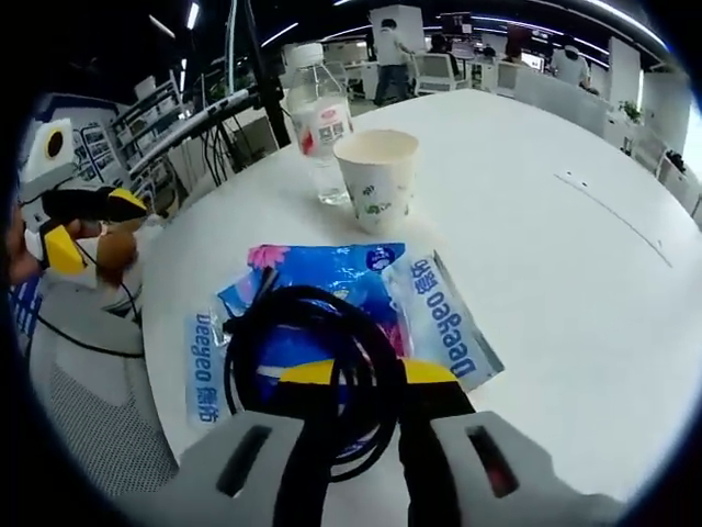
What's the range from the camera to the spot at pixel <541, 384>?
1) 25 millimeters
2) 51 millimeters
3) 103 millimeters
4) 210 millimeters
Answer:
3) 103 millimeters
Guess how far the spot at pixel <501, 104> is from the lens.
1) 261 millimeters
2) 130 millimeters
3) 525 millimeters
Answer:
3) 525 millimeters
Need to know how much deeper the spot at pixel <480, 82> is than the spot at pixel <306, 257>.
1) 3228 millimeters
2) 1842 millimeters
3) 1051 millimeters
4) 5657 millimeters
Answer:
1) 3228 millimeters
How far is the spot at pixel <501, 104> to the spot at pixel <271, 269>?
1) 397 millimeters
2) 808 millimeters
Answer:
2) 808 millimeters
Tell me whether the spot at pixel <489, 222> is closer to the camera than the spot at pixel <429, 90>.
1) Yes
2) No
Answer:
1) Yes
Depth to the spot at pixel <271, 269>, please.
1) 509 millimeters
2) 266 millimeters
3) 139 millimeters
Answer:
3) 139 millimeters
